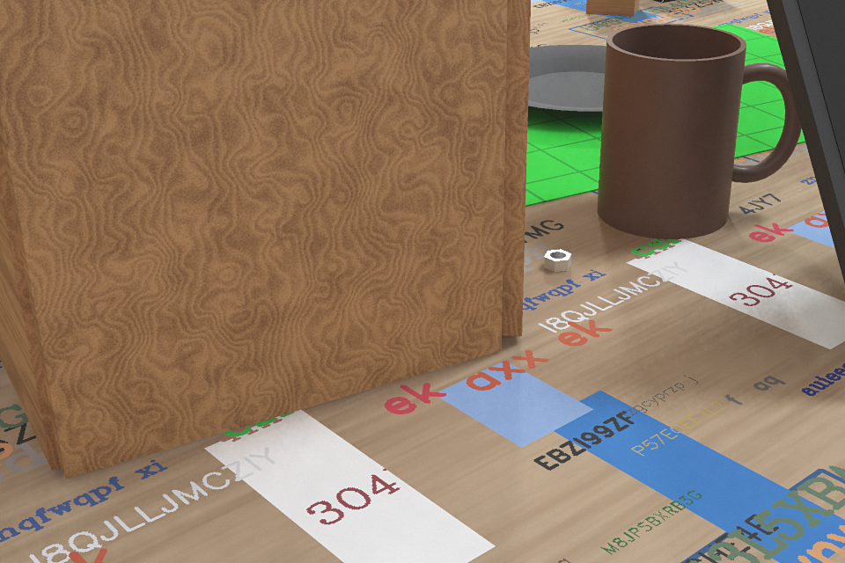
**I want to know how far the mug @ column 679, row 128 is from the camera.
A. 1.08 meters
B. 0.38 meters
C. 1.81 meters
D. 0.64 meters**
D

**Estimate the camera's range to the nut @ column 557, row 260.
A. 1.03 meters
B. 0.63 meters**
B

**How much distance lies between the mug @ column 679, row 128 and the nut @ column 557, row 260, point to point?
A. 0.14 meters
B. 0.10 meters
C. 0.07 meters**
B

**closer one? the spot at column 620, row 18 / the spot at column 186, row 317
A. the spot at column 186, row 317
B. the spot at column 620, row 18**
A

**Is the spot at column 166, row 443 more in the foreground than the spot at column 689, row 16?
A. Yes
B. No**
A

